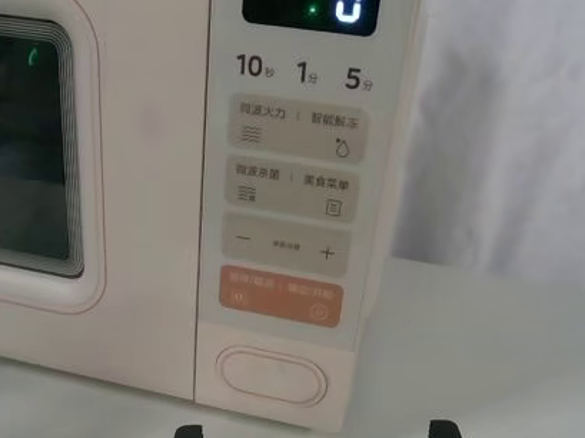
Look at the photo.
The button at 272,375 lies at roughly 28.1 centimeters from the camera.
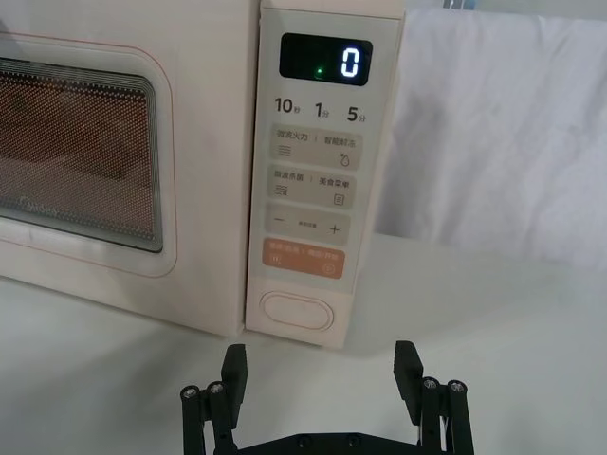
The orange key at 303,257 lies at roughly 26.6 centimeters from the camera.
